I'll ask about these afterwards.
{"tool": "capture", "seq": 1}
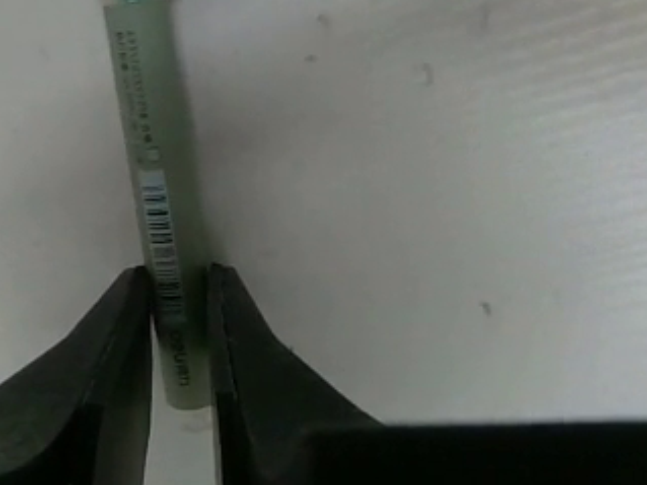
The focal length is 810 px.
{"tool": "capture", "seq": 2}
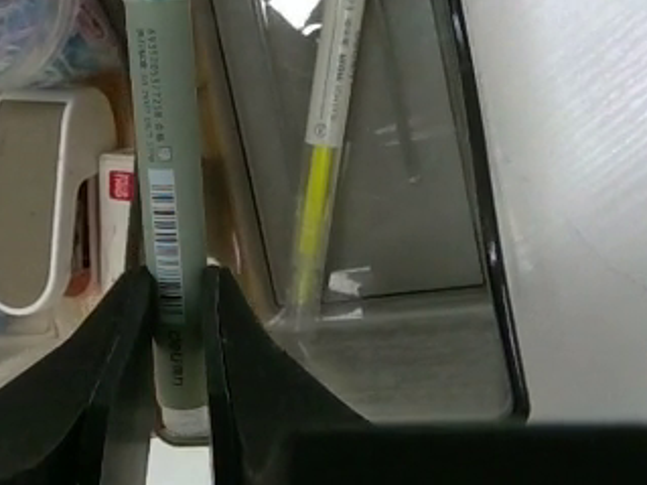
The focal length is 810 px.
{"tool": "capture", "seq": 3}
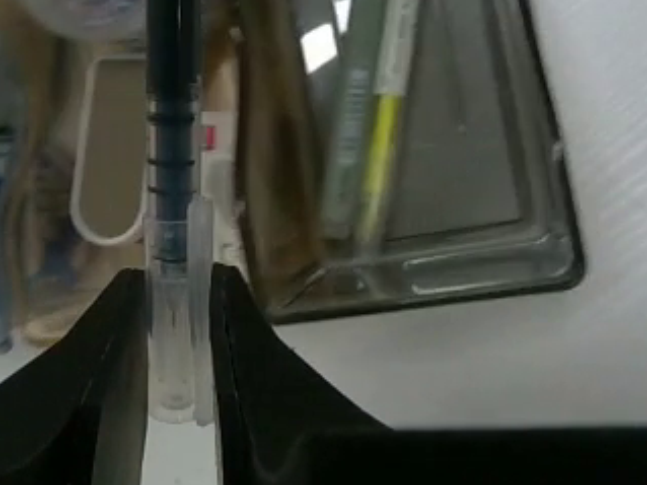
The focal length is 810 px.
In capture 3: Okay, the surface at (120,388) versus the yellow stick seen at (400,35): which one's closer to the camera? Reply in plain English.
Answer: The surface at (120,388), by the look of it.
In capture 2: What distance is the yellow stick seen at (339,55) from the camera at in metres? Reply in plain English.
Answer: I'd estimate 0.213 m.
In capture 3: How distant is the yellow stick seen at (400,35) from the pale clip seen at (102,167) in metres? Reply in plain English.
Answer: 0.103 m
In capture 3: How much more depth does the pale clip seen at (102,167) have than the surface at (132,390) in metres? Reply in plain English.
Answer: 0.139 m.
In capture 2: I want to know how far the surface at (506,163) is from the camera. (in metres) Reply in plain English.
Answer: I'd say 0.209 m.
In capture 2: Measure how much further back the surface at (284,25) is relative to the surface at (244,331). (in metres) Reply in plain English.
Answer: It's 0.107 m deeper.
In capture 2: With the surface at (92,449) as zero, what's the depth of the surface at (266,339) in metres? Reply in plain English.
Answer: It's 0.033 m farther away.
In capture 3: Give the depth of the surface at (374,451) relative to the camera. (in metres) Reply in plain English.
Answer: Close to 0.034 m.
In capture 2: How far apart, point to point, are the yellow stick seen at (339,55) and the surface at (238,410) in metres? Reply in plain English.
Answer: Around 0.147 m.
